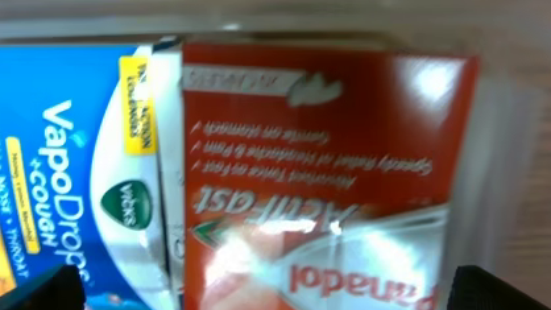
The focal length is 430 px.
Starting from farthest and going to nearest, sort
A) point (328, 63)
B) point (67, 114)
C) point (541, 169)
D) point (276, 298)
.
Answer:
1. point (541, 169)
2. point (67, 114)
3. point (276, 298)
4. point (328, 63)

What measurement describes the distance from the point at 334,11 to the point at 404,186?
0.288 feet

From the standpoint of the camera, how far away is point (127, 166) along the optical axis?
0.148 metres

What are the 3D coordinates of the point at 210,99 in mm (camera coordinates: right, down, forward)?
(-16, -14, 103)

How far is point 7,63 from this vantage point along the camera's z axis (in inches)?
5.61

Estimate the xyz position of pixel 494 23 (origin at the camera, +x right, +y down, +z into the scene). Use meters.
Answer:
(0.082, -0.049, 0.160)

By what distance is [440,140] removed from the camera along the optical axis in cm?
9.9

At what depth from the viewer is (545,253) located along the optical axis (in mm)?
188

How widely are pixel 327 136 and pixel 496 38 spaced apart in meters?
0.101

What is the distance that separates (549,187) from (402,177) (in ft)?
0.369

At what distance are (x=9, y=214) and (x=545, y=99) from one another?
0.692ft

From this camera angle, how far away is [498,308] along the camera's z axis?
0.077 metres

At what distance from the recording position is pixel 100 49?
0.452 ft

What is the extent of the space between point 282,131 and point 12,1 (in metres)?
0.144

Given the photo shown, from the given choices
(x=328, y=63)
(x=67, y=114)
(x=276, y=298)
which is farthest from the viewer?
(x=67, y=114)

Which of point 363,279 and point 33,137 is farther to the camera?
point 33,137

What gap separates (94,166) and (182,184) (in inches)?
2.16

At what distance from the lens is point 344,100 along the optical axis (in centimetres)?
9.9

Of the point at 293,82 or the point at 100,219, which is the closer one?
the point at 293,82

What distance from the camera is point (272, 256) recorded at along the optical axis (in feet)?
0.370

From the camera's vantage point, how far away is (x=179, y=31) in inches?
6.70

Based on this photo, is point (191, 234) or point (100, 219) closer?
point (191, 234)

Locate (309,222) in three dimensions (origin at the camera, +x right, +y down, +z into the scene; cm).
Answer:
(0.8, 1.7, 10.8)
